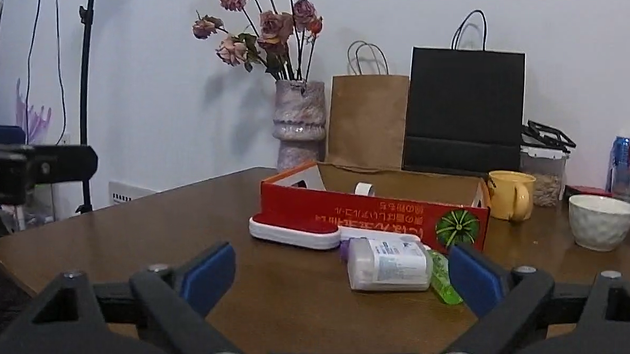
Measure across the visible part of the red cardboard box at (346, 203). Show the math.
Real span ≈ 32.6 cm
Edge pixels: (260, 196), (488, 217)
Span in pixels = sqrt((488 - 260)^2 + (217 - 196)^2) = 229 px
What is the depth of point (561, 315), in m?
0.080
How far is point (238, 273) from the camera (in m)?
0.429
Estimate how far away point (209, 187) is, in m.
0.816
